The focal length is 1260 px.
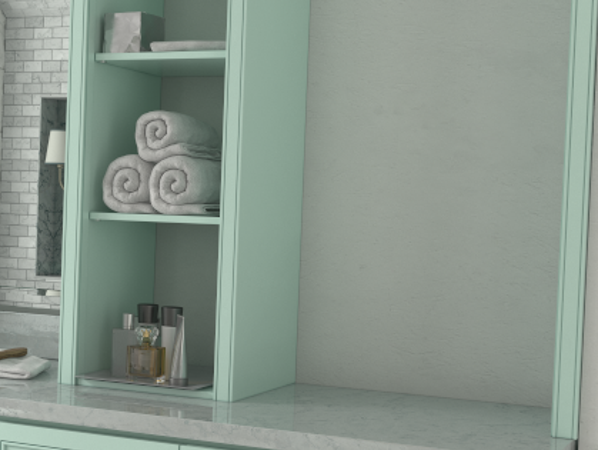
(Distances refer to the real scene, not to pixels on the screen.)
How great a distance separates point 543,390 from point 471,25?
96 centimetres

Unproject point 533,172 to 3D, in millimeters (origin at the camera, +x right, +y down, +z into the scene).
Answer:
(590, -133, 3287)

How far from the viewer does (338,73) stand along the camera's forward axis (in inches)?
137

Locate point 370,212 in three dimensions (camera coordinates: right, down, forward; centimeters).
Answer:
(19, -3, 343)

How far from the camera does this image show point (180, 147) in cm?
321

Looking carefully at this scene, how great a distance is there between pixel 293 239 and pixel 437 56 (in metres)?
0.61

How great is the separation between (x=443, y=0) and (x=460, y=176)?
0.46m

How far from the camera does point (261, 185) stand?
10.6ft

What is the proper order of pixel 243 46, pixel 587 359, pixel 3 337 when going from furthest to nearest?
pixel 3 337
pixel 243 46
pixel 587 359

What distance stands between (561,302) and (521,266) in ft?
1.56

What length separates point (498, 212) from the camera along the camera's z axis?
10.9ft

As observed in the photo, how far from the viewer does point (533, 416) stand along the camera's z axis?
3117mm

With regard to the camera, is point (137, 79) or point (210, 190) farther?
point (137, 79)

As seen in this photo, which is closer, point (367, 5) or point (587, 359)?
point (587, 359)

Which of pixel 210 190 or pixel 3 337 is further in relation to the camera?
pixel 3 337

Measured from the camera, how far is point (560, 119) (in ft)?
10.7

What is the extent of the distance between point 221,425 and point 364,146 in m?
0.99

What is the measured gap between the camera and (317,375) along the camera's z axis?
3.49 m

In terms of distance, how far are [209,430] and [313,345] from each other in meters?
0.74

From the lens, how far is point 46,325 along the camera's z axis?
3771 millimetres

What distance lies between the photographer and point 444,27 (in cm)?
337

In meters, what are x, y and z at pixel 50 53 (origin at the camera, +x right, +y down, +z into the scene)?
(-0.75, -0.52, 3.78)

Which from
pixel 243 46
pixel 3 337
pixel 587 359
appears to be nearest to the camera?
pixel 587 359
